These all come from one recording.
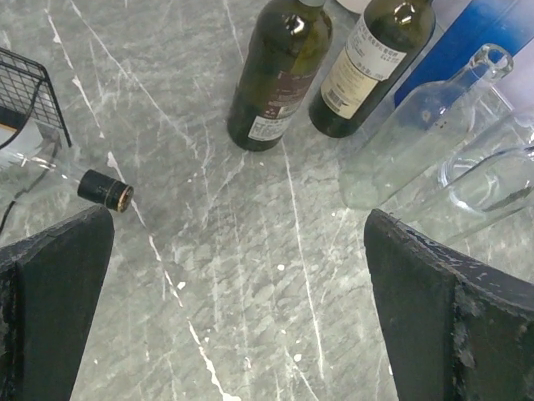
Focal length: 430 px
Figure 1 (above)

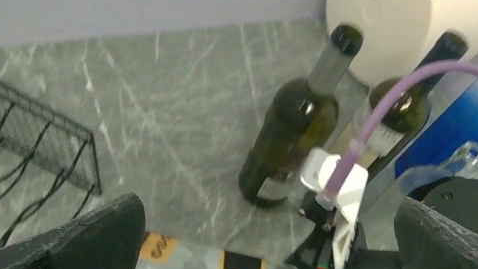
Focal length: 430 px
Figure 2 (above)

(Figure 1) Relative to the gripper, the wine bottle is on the left.
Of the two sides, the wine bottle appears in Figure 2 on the right.
